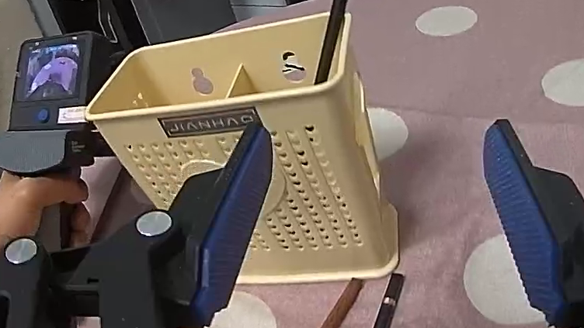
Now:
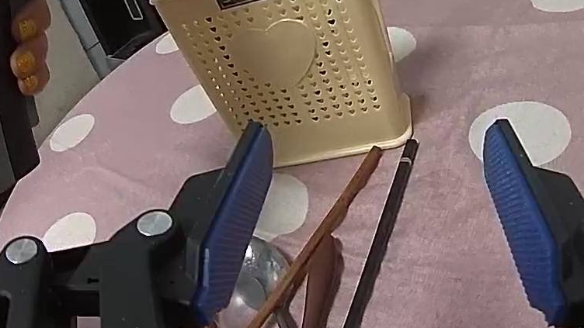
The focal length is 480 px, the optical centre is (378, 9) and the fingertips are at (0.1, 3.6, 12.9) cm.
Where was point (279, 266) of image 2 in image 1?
out of view
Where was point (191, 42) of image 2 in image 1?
[138, 165]
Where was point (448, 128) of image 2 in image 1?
[440, 262]
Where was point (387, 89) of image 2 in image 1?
[370, 225]
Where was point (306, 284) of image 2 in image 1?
out of view
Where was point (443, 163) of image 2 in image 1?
[432, 308]
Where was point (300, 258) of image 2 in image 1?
out of view
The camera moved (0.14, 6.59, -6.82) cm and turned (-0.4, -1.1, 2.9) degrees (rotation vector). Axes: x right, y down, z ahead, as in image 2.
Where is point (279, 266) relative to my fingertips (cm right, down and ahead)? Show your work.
Match in image 1: out of view, so can't triangulate
Depth by eye ≈ 24.9 cm
Right of the camera ≈ -5.8 cm
Down from the camera ≈ 15.2 cm
Offset = (right, down, depth) - fingertips = (-5.8, 15.2, 24.9) - (0.1, 3.6, 12.9) = (-5.9, 11.6, 12.0) cm
Between the fingers? no
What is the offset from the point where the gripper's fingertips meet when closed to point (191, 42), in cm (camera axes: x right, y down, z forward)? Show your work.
Match in image 1: (138, 165)
Lens distortion: too large to triangulate
Depth by eye ≈ 29.6 cm
Right of the camera ≈ -12.2 cm
Down from the camera ≈ 2.1 cm
Offset = (right, down, depth) - fingertips = (-12.2, 2.1, 29.6) - (0.1, 3.6, 12.9) = (-12.3, -1.5, 16.7) cm
Between the fingers? no
